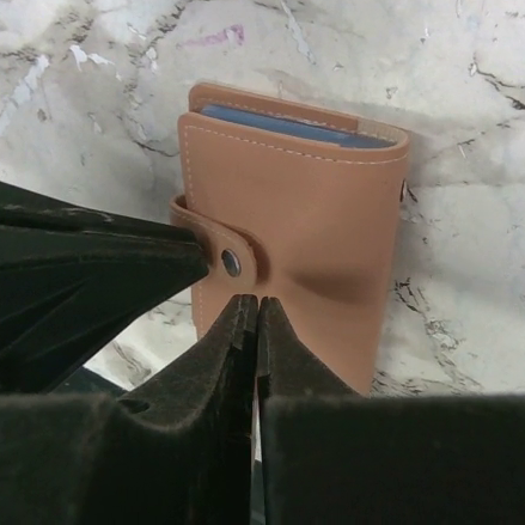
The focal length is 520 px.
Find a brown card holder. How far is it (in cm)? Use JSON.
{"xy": [290, 205], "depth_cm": 15.4}
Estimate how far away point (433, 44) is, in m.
0.134
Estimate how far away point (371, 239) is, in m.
0.151
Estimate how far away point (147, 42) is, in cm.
17.5
